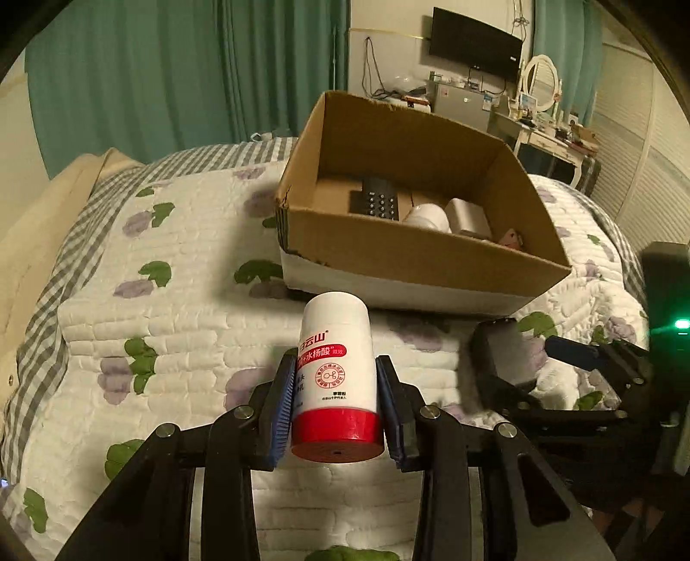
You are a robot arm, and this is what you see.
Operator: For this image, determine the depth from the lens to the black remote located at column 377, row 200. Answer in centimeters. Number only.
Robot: 25.2
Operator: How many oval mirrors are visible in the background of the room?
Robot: There is one oval mirror visible in the background.
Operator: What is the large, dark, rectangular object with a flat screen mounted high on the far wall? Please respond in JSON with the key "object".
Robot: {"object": "television"}
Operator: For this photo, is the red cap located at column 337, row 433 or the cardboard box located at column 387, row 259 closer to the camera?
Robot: red cap
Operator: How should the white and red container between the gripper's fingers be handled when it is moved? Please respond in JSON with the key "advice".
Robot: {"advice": "Maintain a firm but gentle grip on both sides of the container, avoid squeezing it excessively, and lift it clear of the bedding before moving it."}
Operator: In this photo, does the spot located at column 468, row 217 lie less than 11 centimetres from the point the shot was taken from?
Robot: No
